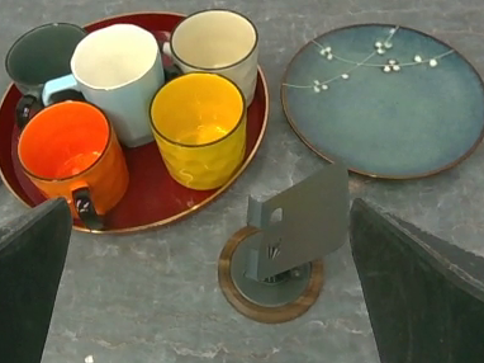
Query: Which side of centre, left or right, is the only one the orange cup is absent from?
Result: right
Query: Was the camera aimed too far right to have the orange cup centred?
Result: yes
